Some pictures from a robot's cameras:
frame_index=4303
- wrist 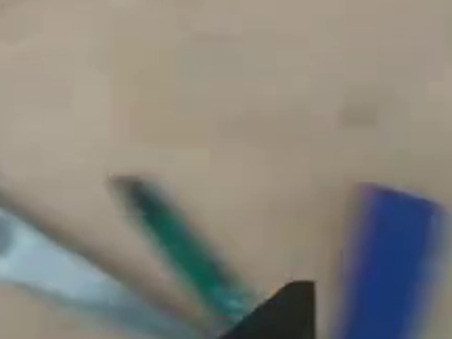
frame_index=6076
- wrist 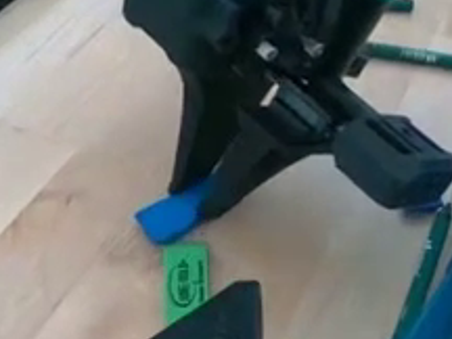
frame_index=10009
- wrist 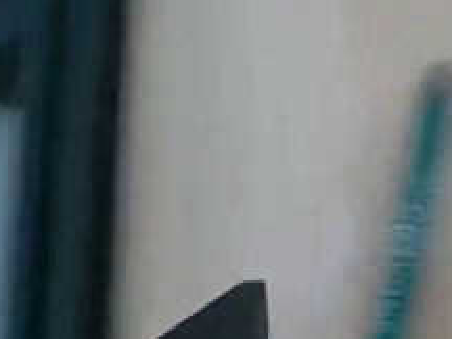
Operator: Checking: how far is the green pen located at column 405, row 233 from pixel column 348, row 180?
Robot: 2.1 cm
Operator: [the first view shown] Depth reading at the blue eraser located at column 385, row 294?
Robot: 15.7 cm
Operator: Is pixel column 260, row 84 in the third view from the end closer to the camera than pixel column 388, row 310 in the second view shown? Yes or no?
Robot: Yes
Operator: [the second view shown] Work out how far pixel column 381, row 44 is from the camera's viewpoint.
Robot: 41.5 cm
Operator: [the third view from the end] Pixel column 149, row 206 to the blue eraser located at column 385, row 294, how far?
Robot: 6.2 cm
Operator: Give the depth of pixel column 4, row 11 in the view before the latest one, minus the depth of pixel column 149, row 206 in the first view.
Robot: 27.9 cm
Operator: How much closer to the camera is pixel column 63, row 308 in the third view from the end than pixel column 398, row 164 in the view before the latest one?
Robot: 7.3 cm
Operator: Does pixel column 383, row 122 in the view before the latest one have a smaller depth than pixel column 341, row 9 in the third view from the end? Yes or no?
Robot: No
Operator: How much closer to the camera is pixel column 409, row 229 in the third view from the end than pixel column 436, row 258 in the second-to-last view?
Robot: 15.2 cm
